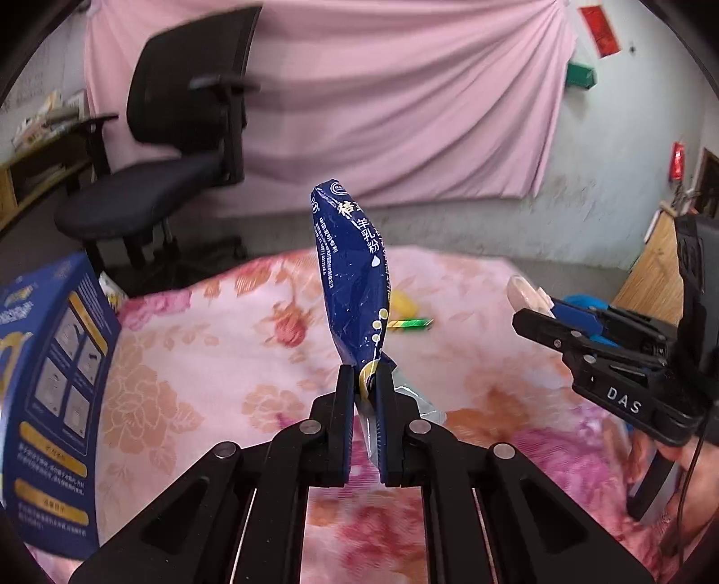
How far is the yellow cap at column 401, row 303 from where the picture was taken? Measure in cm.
The yellow cap at column 401, row 303 sits about 24.0cm away.
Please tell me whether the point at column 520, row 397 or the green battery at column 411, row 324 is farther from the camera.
The green battery at column 411, row 324 is further away.
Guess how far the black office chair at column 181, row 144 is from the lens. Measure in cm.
I'd say 64.6cm.
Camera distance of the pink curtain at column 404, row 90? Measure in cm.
Somewhere near 72.7cm.
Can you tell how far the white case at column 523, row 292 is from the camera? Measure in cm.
About 16.7cm from the camera.
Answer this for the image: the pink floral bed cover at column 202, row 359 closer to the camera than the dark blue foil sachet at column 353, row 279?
No
